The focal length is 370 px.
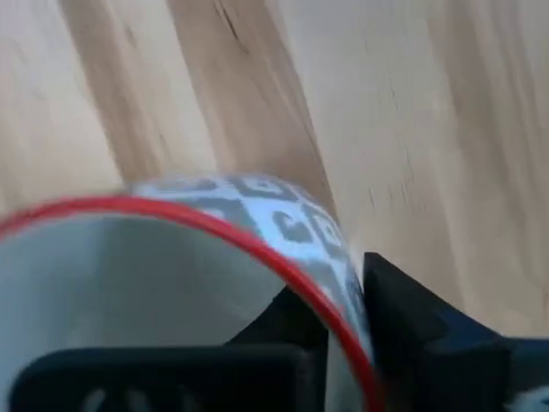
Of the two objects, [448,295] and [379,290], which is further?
[448,295]

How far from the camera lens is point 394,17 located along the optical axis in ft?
0.461

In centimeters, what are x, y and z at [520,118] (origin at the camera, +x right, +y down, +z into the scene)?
(9.8, -3.5, 13.9)

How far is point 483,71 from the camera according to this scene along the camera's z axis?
0.453 ft

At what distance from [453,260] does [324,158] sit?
0.071 metres

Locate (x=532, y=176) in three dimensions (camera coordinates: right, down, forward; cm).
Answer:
(10.6, -1.2, 14.2)

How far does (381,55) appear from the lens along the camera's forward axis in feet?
0.472

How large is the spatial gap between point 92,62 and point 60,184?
0.056 meters

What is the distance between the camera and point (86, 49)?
0.164 metres

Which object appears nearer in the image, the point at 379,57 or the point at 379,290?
the point at 379,290

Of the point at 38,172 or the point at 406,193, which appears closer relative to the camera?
the point at 406,193

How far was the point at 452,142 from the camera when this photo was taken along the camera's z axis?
14.5 cm

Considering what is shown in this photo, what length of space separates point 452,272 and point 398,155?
0.186 ft

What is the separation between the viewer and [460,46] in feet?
0.453

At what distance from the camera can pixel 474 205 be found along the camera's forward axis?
0.485 feet

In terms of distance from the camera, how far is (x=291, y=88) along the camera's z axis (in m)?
0.152

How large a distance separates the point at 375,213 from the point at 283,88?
0.065 metres
